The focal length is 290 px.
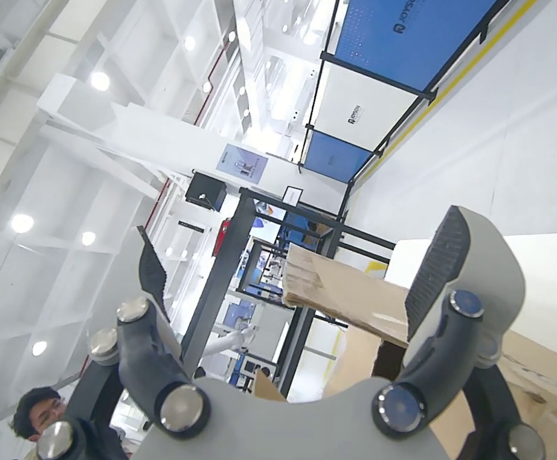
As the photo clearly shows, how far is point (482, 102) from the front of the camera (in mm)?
1639

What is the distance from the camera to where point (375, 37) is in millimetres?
2125

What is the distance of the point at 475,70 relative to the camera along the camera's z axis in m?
1.855

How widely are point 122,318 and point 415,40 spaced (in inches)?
105.04

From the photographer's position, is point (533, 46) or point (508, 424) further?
point (533, 46)

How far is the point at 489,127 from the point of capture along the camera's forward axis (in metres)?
1.502

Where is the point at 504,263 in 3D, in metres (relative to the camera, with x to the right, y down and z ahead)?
(0.061, 0.010, 0.074)

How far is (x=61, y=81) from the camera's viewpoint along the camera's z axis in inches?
129.21

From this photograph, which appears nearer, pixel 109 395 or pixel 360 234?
pixel 109 395

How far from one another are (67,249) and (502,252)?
5800 millimetres

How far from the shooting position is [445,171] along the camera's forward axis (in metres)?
1.875

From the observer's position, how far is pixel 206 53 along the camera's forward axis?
5.133m

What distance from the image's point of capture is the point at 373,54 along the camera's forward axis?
2282 millimetres

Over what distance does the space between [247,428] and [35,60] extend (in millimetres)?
4589

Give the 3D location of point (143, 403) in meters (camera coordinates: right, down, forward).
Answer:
(-0.028, 0.036, 0.067)

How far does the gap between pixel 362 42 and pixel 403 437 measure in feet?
8.989

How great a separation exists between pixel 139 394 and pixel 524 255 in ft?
1.422

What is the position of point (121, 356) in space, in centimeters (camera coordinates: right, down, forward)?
(-3.7, 3.1, 7.7)

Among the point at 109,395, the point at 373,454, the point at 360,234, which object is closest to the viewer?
the point at 373,454

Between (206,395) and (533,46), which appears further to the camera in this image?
(533,46)

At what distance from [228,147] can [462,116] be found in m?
2.862

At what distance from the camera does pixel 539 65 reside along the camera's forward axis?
1.193 metres

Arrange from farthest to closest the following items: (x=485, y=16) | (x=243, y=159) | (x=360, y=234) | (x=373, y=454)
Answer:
1. (x=243, y=159)
2. (x=485, y=16)
3. (x=360, y=234)
4. (x=373, y=454)
